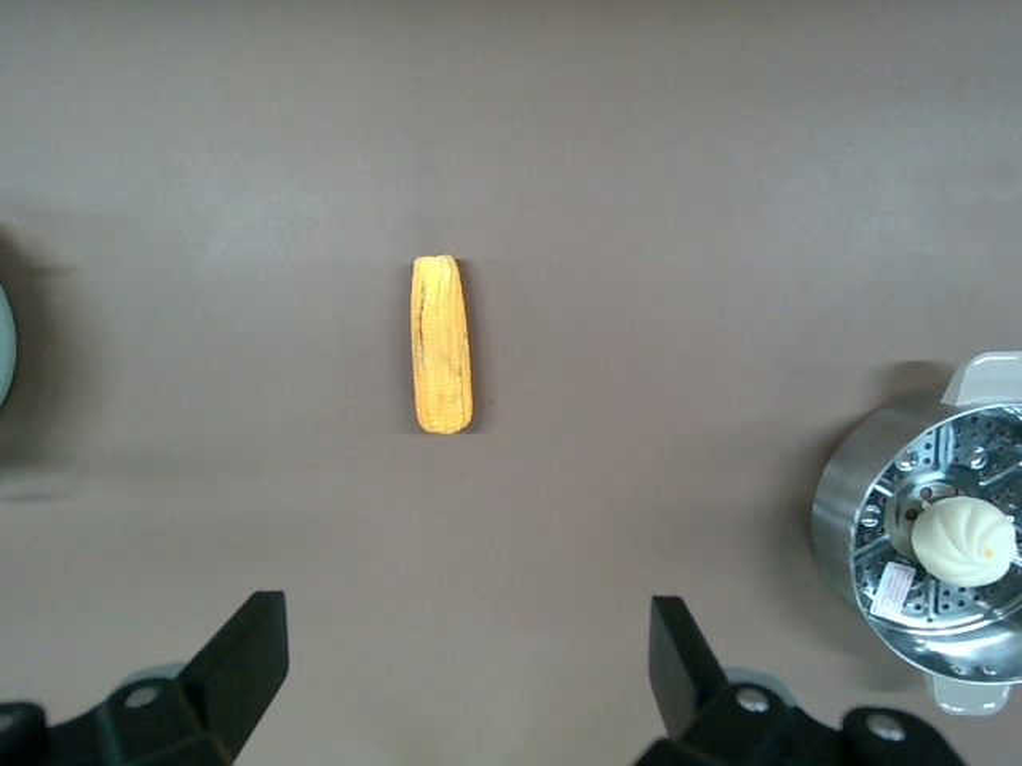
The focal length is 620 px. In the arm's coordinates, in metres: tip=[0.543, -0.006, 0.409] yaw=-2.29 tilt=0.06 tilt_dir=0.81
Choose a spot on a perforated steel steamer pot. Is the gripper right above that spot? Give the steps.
Perforated steel steamer pot: at (847, 529)
Spot straight below the gripper: (524, 399)
Offset right in the picture ≈ 0.264 m
Offset up in the picture ≈ -0.100 m
Picture right, in the arm's axes = (cos(yaw), sin(yaw)) = (cos(-2.29), sin(-2.29)) = (-0.659, -0.752)
Picture up, in the arm's axes = (-sin(yaw), cos(yaw)) = (0.752, -0.659)
Move = offset right × picture right + offset up × picture up = 0.264 × (-0.659, -0.752) + (-0.100) × (0.752, -0.659) = (-0.249, -0.133) m
New position = tip + move = (0.543, -0.006) + (-0.249, -0.133) = (0.294, -0.139) m
Length of the move = √((-0.249)² + (-0.133)²) = 0.282 m
Lined up (within 0.02 m)? 0.282 ≥ 0.02, so no
